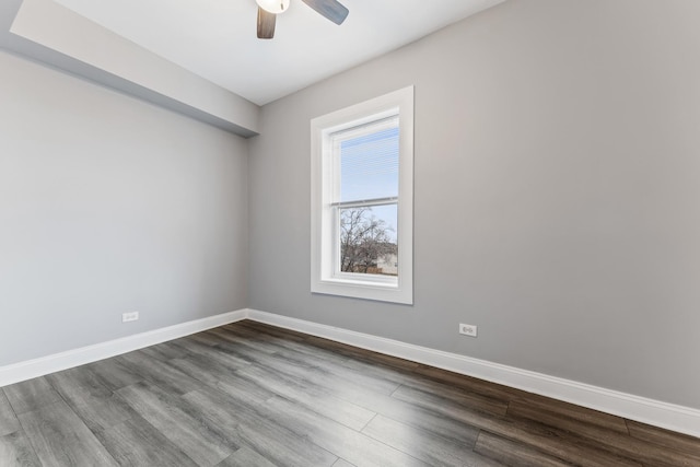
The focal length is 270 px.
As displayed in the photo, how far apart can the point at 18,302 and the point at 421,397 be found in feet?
10.3

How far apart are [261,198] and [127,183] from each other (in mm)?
1409

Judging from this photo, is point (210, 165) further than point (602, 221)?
Yes

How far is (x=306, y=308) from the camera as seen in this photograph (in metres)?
3.23

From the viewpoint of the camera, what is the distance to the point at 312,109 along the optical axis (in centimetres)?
320

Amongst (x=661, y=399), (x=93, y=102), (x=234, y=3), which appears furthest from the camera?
(x=93, y=102)

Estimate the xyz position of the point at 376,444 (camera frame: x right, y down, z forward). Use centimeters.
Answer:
(14, 112, 146)

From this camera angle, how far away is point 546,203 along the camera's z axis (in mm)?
1937

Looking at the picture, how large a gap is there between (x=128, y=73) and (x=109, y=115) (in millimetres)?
444

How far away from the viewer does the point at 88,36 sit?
2223 mm

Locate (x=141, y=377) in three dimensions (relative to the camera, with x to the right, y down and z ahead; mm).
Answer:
(-1641, 1137, 2156)

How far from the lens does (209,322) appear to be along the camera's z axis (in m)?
3.37

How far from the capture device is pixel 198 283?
130 inches

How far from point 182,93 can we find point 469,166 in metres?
2.95

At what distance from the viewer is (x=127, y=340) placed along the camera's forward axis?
8.74 feet

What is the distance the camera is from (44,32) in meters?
2.02

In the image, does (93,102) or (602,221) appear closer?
(602,221)

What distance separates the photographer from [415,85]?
249cm

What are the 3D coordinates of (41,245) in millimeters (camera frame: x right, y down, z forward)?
(-2508, 98, 2223)

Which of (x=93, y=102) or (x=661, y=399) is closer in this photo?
(x=661, y=399)

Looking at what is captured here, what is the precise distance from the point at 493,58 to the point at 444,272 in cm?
174

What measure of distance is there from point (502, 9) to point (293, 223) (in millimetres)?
2748

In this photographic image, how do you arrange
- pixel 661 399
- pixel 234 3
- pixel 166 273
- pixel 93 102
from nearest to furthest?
pixel 661 399, pixel 234 3, pixel 93 102, pixel 166 273
